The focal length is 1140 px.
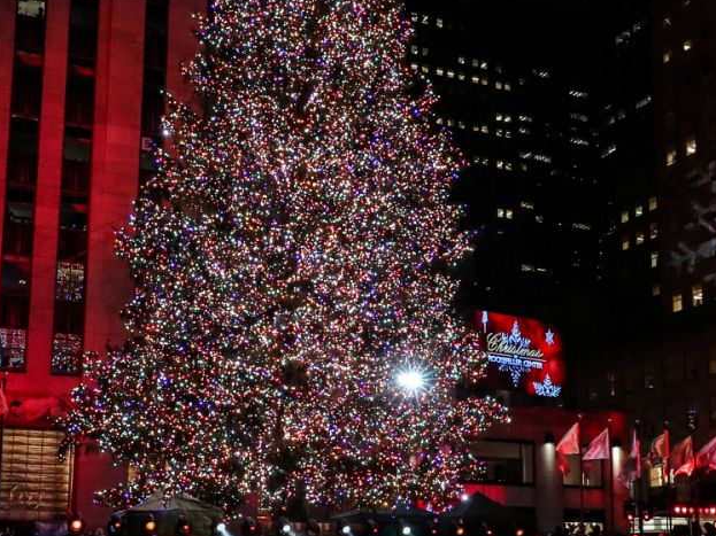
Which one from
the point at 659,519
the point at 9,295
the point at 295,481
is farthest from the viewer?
the point at 659,519

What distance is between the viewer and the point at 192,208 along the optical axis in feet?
103

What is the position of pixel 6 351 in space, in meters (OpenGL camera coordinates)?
(-11.65, -2.79, -37.60)

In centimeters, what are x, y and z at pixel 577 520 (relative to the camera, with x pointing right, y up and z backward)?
(989, -1141, -5113)

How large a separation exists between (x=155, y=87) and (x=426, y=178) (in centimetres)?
1433

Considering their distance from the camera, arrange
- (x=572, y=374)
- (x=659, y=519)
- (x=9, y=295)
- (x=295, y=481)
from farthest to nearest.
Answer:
(x=572, y=374) > (x=659, y=519) > (x=9, y=295) > (x=295, y=481)

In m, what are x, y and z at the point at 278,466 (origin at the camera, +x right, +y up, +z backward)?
(-2.03, -5.07, -28.85)

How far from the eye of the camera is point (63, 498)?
3798 cm

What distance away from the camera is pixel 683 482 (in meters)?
66.0

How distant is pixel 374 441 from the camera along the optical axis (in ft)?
94.5

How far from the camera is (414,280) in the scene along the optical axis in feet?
102

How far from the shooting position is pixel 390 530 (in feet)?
95.5

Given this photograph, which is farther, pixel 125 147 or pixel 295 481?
pixel 125 147

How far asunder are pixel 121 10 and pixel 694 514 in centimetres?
2907

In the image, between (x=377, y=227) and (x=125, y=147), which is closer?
(x=377, y=227)

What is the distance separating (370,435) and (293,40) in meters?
11.1

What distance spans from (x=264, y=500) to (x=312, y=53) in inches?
496

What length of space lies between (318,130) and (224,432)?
28.1ft

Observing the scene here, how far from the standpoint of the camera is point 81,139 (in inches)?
1603

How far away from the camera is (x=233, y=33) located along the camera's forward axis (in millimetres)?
32241

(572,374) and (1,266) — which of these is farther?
(572,374)

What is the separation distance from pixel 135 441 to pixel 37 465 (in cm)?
1004

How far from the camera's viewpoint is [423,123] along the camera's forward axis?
3282 centimetres
